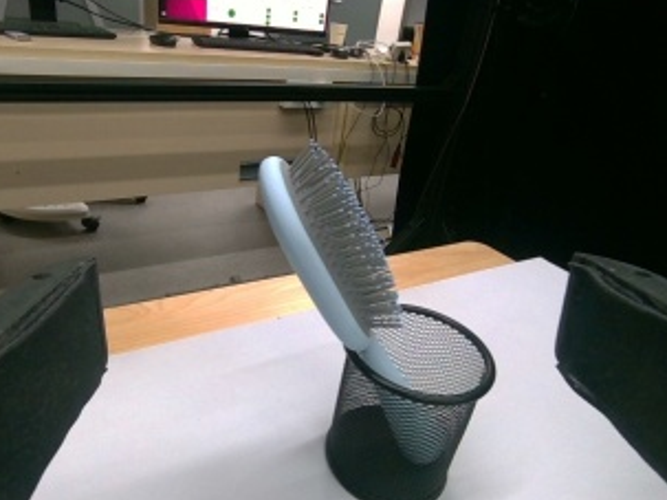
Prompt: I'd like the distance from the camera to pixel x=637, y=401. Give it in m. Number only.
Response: 0.08

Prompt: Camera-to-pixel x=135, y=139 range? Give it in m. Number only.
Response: 1.30

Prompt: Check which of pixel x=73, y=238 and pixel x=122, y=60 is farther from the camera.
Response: pixel x=73, y=238

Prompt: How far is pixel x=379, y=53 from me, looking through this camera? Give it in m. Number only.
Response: 1.74

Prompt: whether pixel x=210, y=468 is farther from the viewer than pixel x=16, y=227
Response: no

